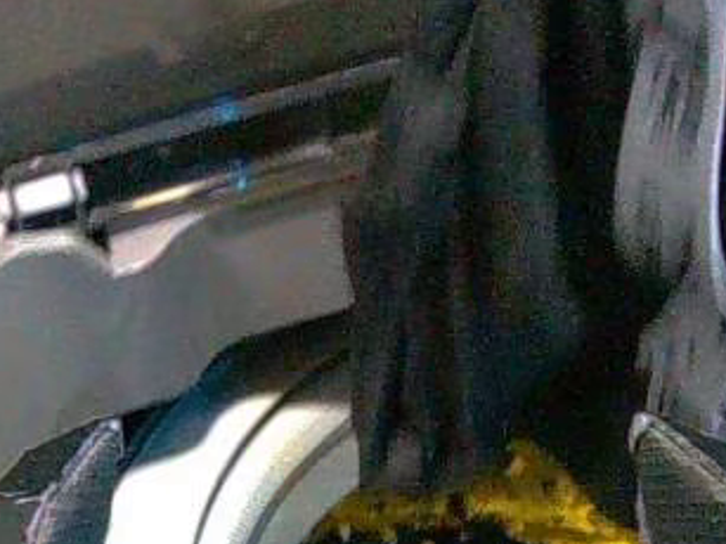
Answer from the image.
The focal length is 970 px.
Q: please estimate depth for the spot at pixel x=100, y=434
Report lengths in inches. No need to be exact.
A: Its depth is about 4in.
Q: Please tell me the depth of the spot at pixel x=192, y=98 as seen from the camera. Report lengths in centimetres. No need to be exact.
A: Its depth is about 39cm.
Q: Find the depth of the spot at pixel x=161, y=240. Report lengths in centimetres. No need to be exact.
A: It's 37cm away.
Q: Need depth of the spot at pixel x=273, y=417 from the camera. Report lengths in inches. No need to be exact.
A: Estimated at 17in.
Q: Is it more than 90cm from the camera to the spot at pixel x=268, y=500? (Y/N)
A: N
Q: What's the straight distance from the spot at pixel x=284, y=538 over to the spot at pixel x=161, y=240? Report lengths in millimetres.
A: It comes to 190mm.
